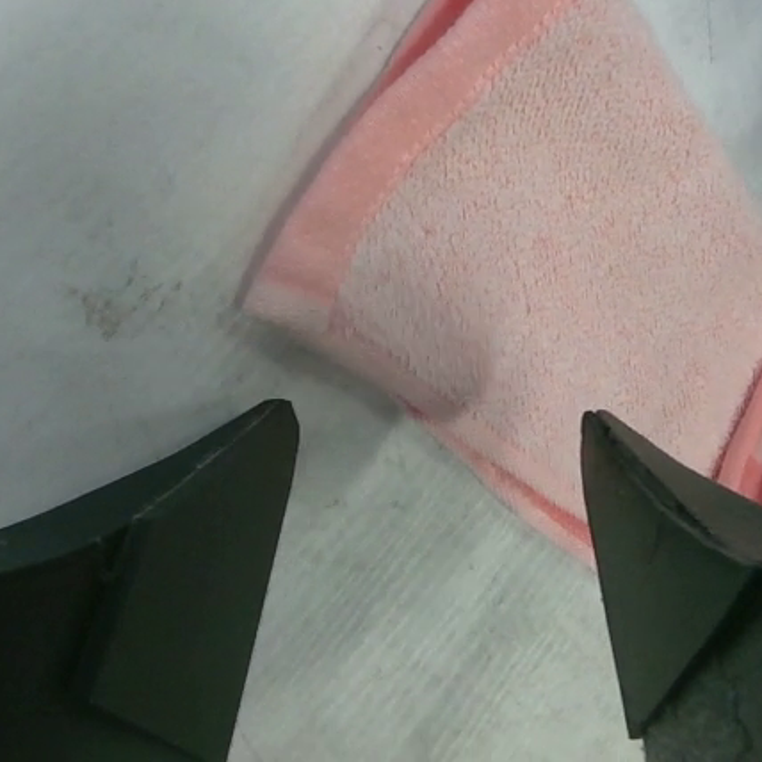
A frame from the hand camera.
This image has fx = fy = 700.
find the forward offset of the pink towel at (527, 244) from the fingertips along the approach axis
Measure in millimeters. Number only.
59
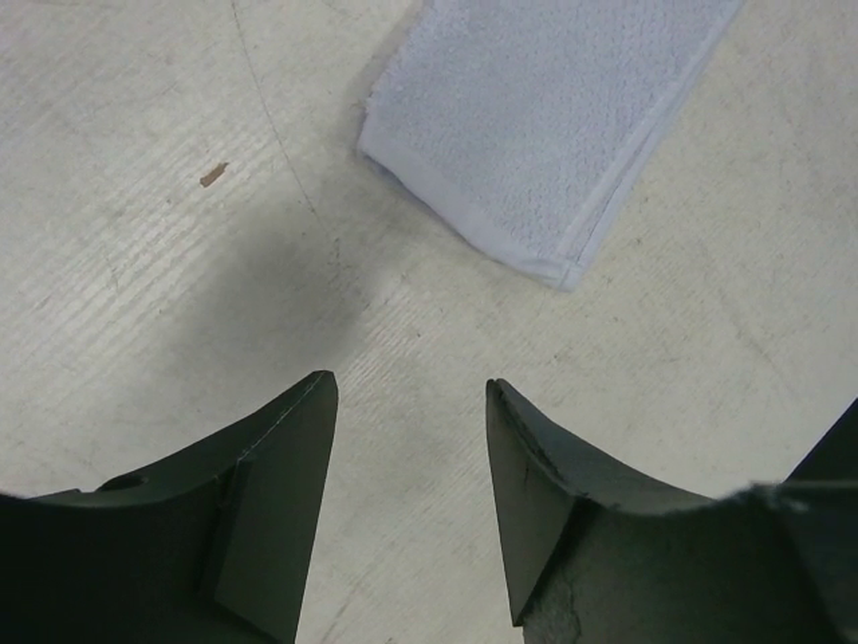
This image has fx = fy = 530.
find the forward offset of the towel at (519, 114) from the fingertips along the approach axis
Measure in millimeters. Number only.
134
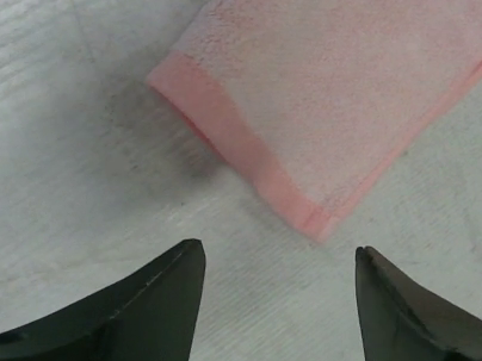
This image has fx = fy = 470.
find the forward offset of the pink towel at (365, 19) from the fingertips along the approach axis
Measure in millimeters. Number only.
122
